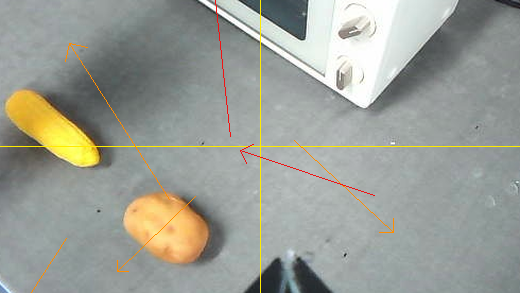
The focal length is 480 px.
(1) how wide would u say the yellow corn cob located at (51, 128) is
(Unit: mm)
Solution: About 40 millimeters.
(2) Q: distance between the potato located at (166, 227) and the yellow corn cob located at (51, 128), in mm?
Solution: About 191 millimeters.
